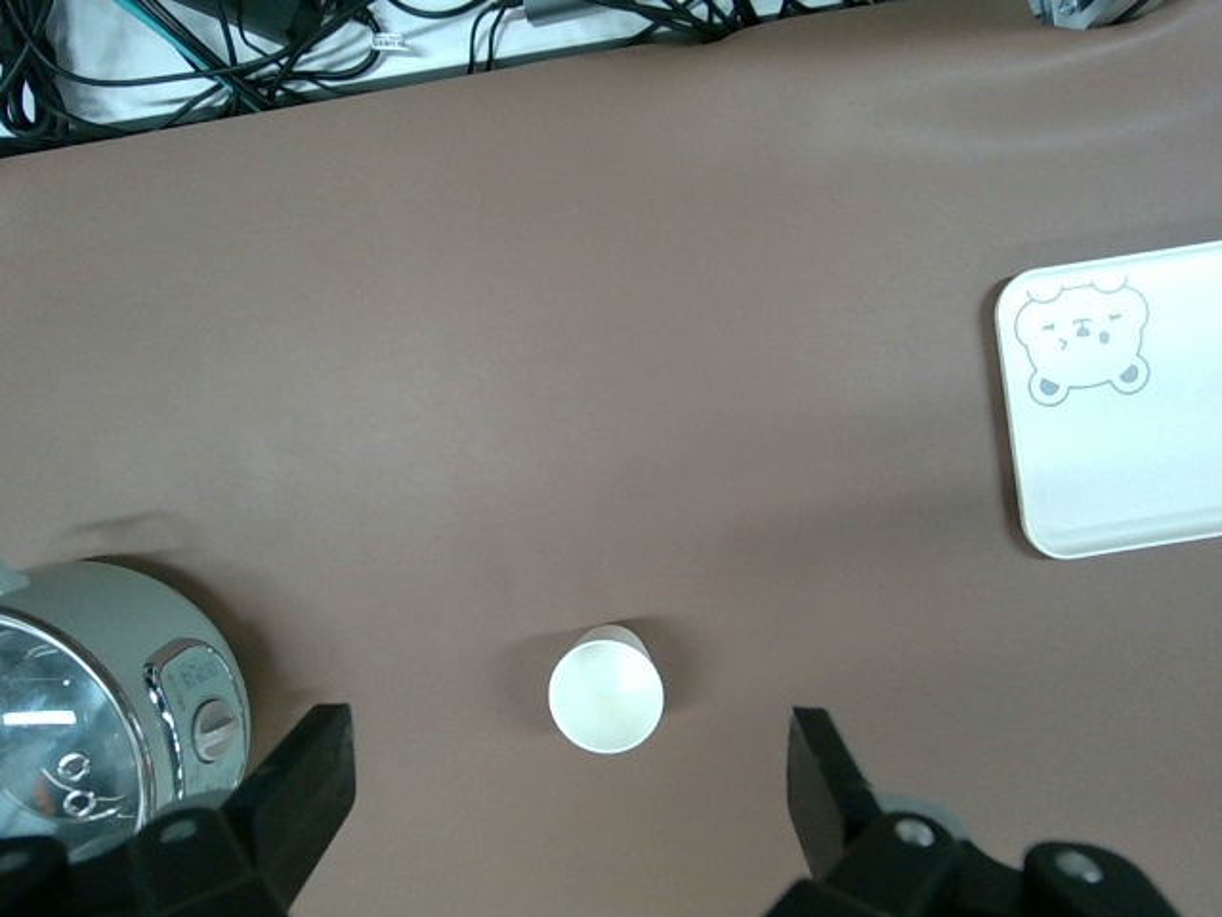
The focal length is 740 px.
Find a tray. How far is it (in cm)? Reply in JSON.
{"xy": [1110, 344], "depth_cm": 56.2}
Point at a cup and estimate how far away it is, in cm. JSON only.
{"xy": [604, 692], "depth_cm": 51.0}
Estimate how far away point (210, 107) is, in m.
0.573
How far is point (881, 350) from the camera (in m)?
0.566
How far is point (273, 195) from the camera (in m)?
0.566
